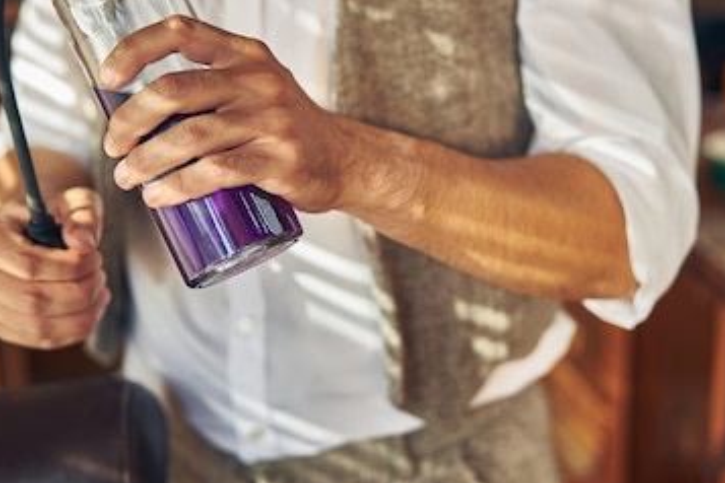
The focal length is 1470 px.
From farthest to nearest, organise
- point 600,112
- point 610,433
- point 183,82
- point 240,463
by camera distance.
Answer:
point 610,433
point 240,463
point 600,112
point 183,82

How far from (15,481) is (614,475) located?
3.92 ft

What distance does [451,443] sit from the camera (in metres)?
1.31

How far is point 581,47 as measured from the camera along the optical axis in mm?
1130

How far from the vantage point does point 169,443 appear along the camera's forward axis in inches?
53.3

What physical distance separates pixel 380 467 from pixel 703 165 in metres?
1.00

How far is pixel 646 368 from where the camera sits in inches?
82.1

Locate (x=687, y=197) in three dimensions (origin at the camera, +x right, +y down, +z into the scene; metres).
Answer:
(0.26, -0.03, 1.16)

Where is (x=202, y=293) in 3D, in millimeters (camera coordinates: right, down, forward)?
(-138, 44, 1270)

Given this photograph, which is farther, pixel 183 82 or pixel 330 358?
pixel 330 358

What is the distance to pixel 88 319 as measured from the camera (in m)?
1.13

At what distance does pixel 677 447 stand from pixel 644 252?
0.97 m

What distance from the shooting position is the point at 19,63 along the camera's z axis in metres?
1.32

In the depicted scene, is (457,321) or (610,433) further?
(610,433)

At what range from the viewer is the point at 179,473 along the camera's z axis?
1.37 meters

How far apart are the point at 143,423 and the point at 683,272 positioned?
0.95m

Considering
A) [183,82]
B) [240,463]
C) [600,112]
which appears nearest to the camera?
[183,82]

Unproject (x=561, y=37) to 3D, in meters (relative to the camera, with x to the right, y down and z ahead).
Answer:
(0.15, -0.16, 1.13)

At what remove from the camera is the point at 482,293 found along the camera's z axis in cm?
122

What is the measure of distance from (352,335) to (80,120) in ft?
1.00

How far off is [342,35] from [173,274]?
287 mm

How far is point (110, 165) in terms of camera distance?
1.26 m

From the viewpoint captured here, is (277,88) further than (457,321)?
No
